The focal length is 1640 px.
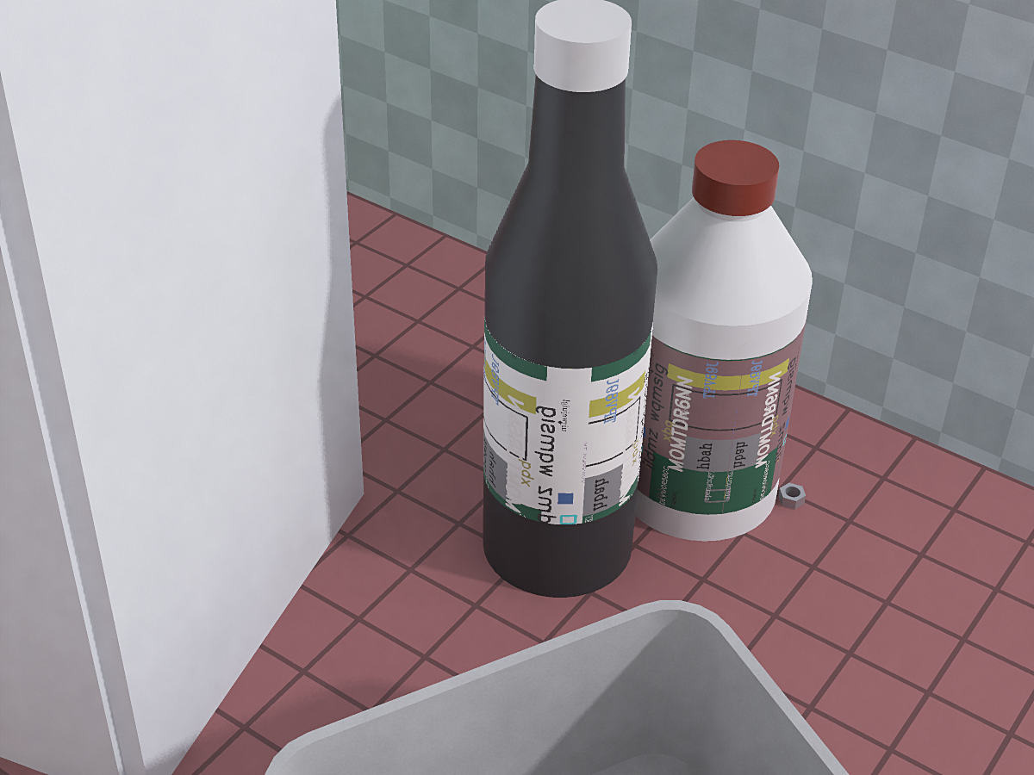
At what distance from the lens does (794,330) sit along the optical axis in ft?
1.988

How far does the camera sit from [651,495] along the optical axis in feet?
2.150

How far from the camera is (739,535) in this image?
0.663 m

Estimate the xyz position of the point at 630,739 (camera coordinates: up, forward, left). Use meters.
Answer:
(-0.122, 0.566, -0.039)

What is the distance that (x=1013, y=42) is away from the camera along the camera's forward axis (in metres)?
0.830

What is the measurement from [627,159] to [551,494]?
46.4 cm

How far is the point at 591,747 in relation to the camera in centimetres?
55.8

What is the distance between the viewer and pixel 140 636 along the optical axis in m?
0.519

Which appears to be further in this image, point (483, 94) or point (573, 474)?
point (483, 94)

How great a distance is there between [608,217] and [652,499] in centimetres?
15.7

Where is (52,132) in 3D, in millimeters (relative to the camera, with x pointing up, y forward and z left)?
(63, 404, 114)

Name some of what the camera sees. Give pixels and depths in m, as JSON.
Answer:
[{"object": "nut", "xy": [793, 492], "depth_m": 0.680}]

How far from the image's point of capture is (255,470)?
1.869ft

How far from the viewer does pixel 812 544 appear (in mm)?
660

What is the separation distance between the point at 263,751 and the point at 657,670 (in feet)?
0.470

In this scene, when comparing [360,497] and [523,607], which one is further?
[360,497]

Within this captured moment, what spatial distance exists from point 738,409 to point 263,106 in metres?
0.218

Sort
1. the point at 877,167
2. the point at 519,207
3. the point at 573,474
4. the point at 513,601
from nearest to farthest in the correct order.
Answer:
the point at 519,207, the point at 573,474, the point at 513,601, the point at 877,167
